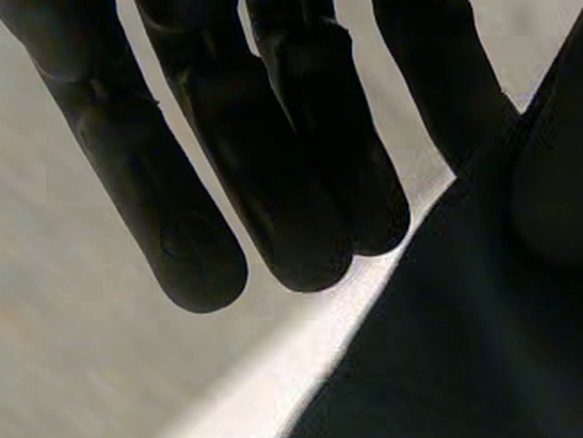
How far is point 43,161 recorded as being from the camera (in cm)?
56.2

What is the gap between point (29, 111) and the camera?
1.839 feet

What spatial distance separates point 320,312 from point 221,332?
0.085m

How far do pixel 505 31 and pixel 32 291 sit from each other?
0.479 m

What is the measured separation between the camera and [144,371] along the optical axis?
576 mm

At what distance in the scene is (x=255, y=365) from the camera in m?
0.581

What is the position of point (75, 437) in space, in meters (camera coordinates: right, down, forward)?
(-0.169, 0.172, 0.560)

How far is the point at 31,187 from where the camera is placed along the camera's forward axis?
559mm

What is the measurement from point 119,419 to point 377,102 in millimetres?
348

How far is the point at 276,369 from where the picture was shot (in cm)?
53.2

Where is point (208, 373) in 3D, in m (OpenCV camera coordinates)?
(-0.069, 0.129, 0.589)

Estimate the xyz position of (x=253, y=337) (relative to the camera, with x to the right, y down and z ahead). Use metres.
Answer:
(-0.032, 0.101, 0.600)

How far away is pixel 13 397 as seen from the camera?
0.550 meters

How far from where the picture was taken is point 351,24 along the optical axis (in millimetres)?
630

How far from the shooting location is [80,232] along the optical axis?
567mm
